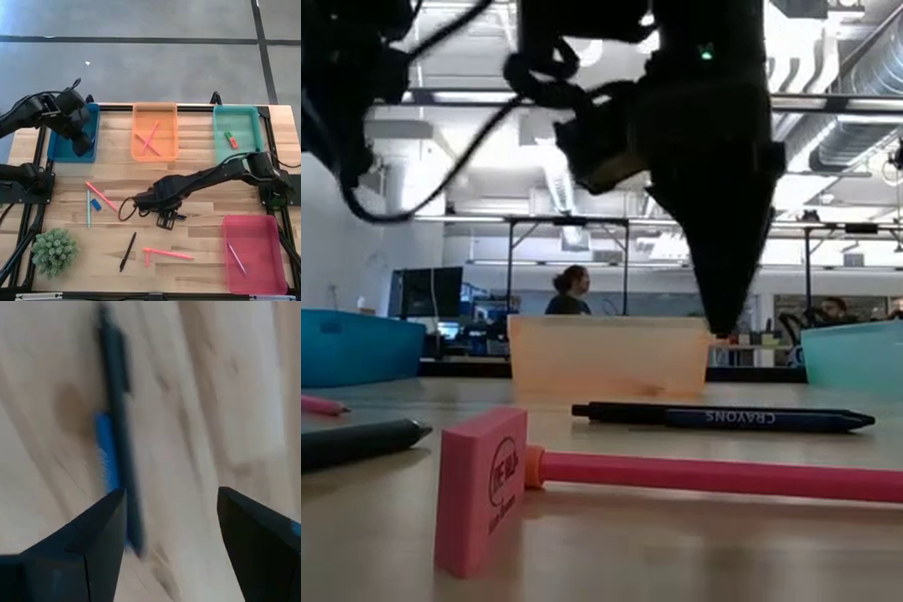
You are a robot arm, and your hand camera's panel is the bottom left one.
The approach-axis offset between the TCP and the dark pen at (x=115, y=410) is 3.8 centimetres.
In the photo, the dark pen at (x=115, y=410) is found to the left of the gripper.
